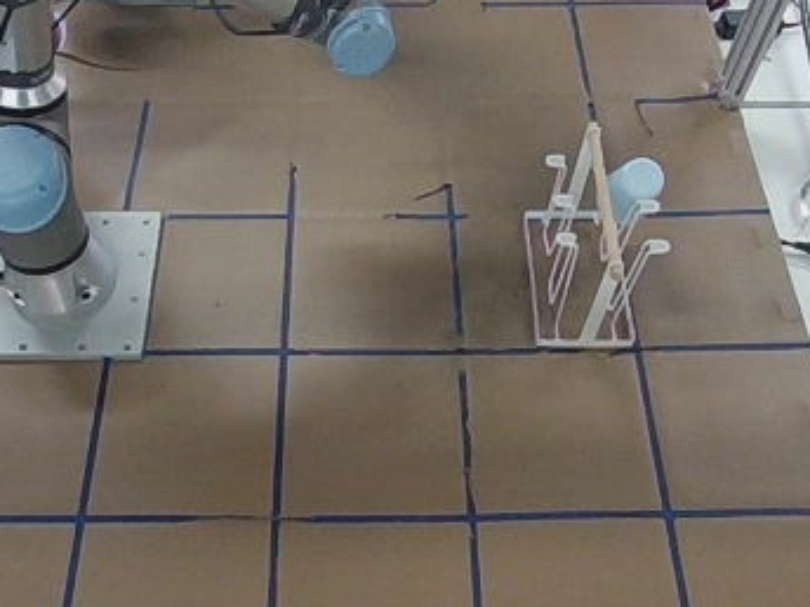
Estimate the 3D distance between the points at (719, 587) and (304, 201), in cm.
78.1
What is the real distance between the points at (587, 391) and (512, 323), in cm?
14.1
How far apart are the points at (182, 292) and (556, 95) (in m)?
0.695
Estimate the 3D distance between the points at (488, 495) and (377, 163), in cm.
57.2
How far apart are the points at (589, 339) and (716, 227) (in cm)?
29.5
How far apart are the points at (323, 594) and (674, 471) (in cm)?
46.1
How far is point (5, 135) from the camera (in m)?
1.047
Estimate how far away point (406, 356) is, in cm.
117.9
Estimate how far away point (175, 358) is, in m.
1.181
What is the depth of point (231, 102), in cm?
141.4
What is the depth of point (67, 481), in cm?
108.8
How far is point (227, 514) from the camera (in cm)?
106.5
